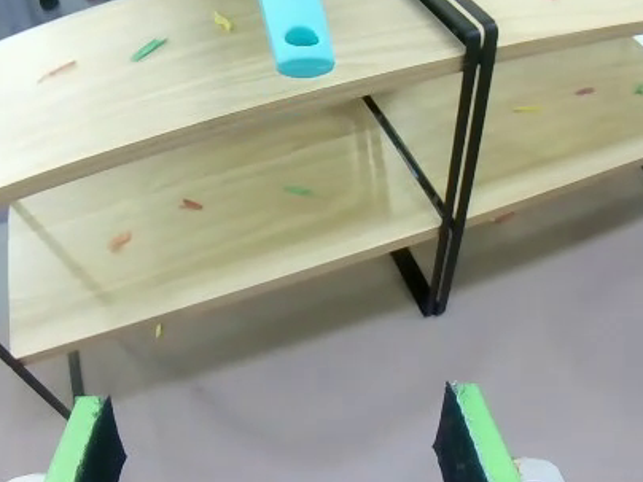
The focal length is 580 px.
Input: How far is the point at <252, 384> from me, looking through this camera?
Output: approximately 23.6 in
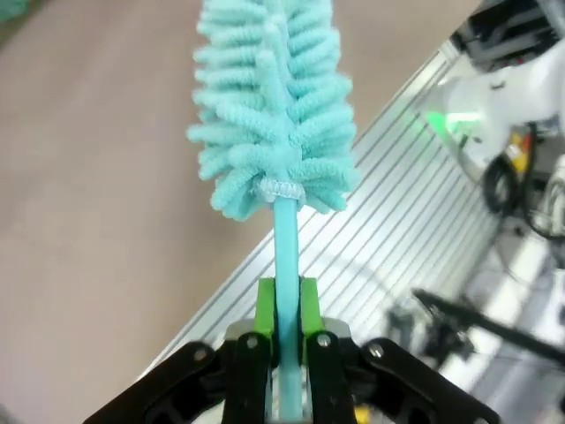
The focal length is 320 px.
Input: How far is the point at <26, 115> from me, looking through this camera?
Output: approximately 11.7 in
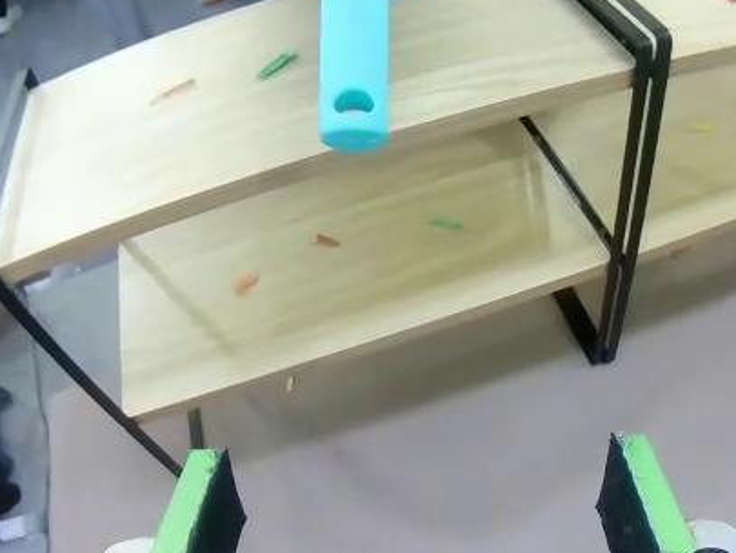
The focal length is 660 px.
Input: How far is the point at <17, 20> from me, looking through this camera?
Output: approximately 140.4 in
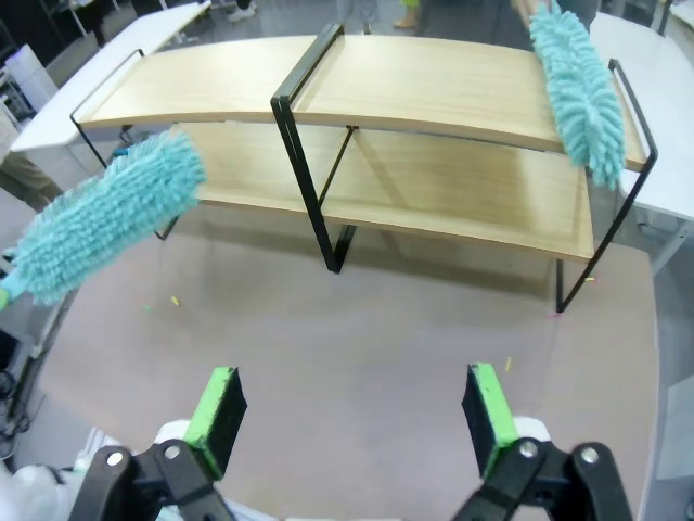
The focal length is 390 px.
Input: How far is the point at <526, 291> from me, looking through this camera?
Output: approximately 24.6 in
